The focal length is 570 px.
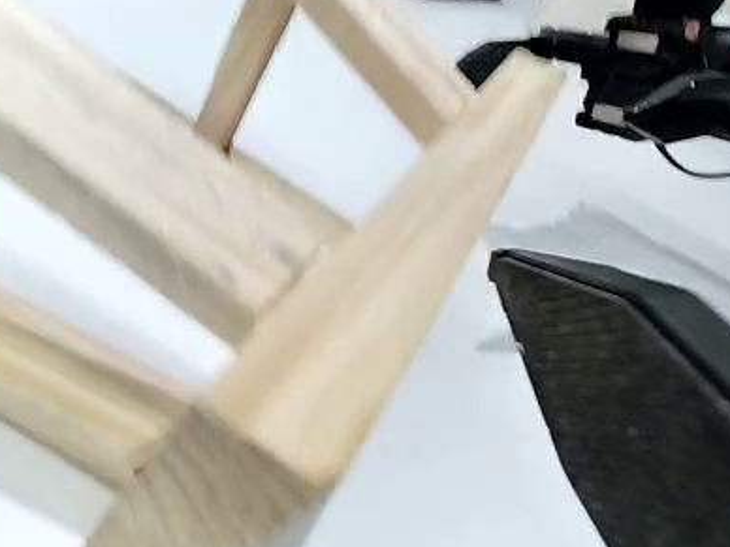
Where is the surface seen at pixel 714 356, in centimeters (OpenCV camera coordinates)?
(3.4, 0.8, 6.4)

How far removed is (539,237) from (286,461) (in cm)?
38.3

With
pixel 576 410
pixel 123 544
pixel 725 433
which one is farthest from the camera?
pixel 123 544

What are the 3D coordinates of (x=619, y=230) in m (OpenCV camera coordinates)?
(0.198, -0.035, 0.493)

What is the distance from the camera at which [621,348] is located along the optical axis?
73 mm

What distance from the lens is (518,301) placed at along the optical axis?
9.5 centimetres

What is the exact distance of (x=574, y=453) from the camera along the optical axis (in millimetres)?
84

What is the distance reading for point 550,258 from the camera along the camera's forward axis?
3.56 inches

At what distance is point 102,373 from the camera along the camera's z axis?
21.1cm

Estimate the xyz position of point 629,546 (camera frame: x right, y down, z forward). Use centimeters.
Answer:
(3.0, 3.2, 7.4)

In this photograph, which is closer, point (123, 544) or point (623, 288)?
point (623, 288)

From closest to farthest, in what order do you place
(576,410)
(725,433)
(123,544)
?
(725,433) < (576,410) < (123,544)

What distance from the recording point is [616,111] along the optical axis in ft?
1.293

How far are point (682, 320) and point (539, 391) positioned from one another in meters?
0.028

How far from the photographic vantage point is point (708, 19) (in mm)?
377

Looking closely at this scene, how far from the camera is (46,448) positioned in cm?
19.4

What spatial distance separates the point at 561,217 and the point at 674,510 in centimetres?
43.1

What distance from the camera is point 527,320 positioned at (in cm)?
9.3

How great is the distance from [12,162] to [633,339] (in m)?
0.113

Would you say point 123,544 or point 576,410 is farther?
point 123,544
